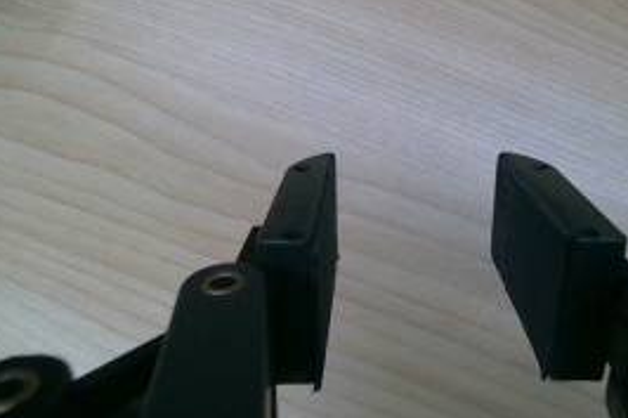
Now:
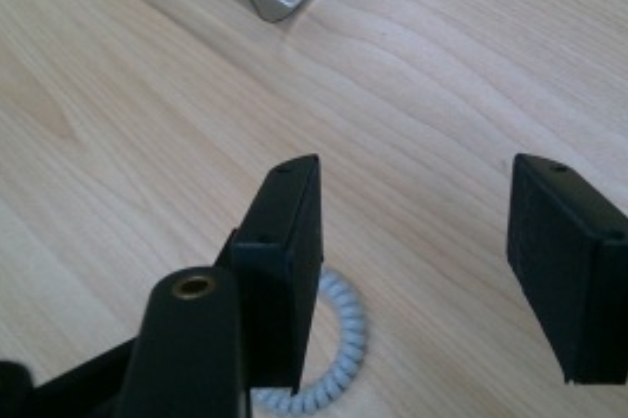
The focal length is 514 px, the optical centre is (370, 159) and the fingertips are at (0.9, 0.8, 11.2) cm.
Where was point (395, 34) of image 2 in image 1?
[43, 73]
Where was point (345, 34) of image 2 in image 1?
out of view
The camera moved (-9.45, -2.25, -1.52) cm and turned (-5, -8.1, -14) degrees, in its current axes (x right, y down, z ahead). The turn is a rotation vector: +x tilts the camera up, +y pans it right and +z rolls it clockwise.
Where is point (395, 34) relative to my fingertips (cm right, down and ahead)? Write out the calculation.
In image 1: (43, 73)
Lens distortion: small
With the camera's turn undone = (43, 73) rotated by (5, 8.1, 14) degrees = (164, -31)
Disparity in x = 164 - 395 = -231 px
Pixels from centre = 164 - 370 = -206 px
Depth = (focal length * move right - pixels from centre * move ahead) / disparity = (514 * (-9.45) - (-206) * (-1.52)) / (-231) = (-4857.3 - 313.12) / (-231) = -5170.42 / (-231) = 22.4 cm
Right of the camera = (x - centre x) * depth / focal length = (395 - 370) * 22.4 / 514 = 1.1 cm
Down from the camera = (y - centre y) * depth / focal length = (34 - 159) * 22.4 / 514 = -5.4 cm
Offset = (right, down, depth) - fingertips = (1.1, -5.4, 22.4) - (0.9, 0.8, 11.2) = (0.2, -6.2, 11.2) cm
Is that point where the fingertips would close? no
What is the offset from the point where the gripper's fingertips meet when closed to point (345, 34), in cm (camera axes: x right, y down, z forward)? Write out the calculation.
In image 1: out of view, so can't triangulate
Depth ≈ 22.3 cm
Right of the camera = (x - centre x) * depth / focal length = (345 - 370) * 22.3 / 514 = -1.1 cm
Down from the camera = (y - centre y) * depth / focal length = (34 - 159) * 22.3 / 514 = -5.4 cm
Offset = (right, down, depth) - fingertips = (-1.1, -5.4, 22.3) - (0.9, 0.8, 11.2) = (-2.0, -6.2, 11.1) cm
Is that point where the fingertips would close? no
